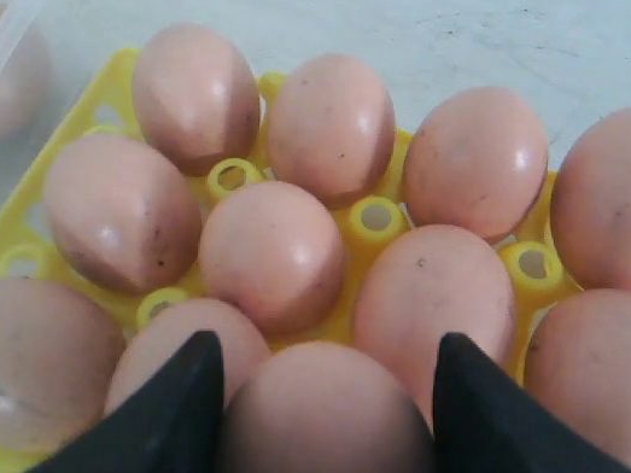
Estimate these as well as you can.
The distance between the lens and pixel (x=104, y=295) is 0.17 m.
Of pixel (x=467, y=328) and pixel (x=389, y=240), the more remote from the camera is pixel (x=389, y=240).
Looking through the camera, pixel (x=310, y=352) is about 0.11 m away.
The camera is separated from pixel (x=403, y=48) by 0.27 m.
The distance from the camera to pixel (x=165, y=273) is 0.17 m.
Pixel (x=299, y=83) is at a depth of 0.17 m.
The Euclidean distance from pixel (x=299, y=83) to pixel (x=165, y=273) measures 0.07 m.
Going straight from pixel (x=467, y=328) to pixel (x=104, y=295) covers 0.10 m.
